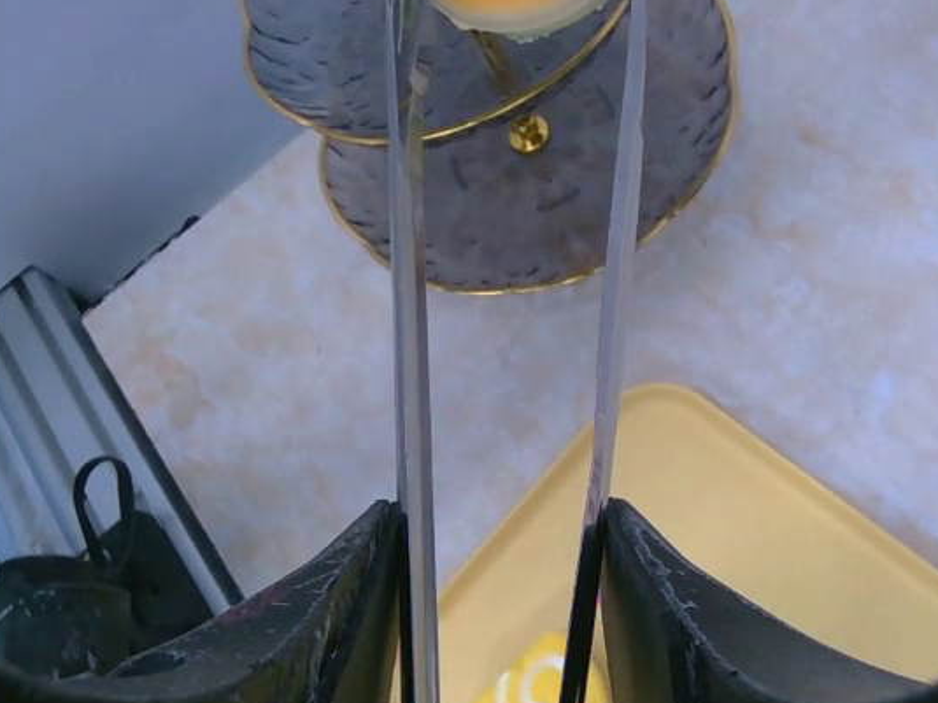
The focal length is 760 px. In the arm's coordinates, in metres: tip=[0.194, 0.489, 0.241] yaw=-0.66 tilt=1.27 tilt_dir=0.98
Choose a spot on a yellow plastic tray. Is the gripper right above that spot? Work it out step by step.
Yellow plastic tray: pixel (749, 516)
Spot straight below the gripper: (620, 636)
Offset right in the picture ≈ 0.063 m
Offset up in the picture ≈ 0.051 m
Picture right, in the arm's axes = (cos(yaw), sin(yaw)) = (cos(-0.66), sin(-0.66)) = (0.790, -0.613)
Picture up, in the arm's axes = (-sin(yaw), cos(yaw)) = (0.613, 0.790)
Move = offset right × picture right + offset up × picture up = 0.063 × (0.790, -0.613) + 0.051 × (0.613, 0.790) = (0.081, 0.002) m
Goal = tip + move = (0.194, 0.489) + (0.081, 0.002) = (0.275, 0.491) m
Distance to move = √(0.081² + 0.002²) = 0.081 m
Lined up (within 0.02 m)? 0.081 ≥ 0.02, so no
